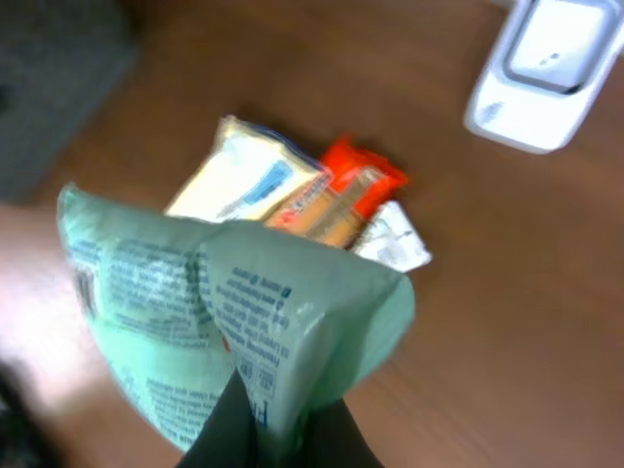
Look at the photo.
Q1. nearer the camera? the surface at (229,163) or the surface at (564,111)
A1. surface at (564,111)

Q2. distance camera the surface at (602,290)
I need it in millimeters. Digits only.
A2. 401

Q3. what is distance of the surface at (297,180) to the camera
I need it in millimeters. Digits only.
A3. 454

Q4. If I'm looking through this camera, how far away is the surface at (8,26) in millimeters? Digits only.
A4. 431

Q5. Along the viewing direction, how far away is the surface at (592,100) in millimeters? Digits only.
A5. 444

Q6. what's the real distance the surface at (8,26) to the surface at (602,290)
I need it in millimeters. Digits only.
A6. 656

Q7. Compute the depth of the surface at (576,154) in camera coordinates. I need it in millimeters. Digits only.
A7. 435

